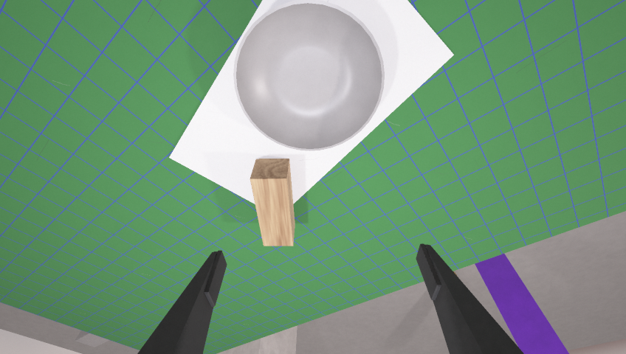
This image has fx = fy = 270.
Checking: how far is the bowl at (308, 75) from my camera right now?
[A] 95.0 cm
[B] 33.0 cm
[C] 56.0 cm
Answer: [B]
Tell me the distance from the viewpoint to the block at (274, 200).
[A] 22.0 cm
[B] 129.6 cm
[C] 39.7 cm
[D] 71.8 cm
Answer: [C]
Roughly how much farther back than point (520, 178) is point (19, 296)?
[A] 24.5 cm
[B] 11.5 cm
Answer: [A]
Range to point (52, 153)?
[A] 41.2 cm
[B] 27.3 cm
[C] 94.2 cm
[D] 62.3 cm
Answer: [A]
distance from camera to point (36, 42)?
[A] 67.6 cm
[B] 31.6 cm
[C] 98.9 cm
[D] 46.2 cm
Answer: [B]
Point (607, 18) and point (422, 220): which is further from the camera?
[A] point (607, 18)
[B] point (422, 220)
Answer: [B]
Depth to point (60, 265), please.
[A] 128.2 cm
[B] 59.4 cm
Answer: [B]
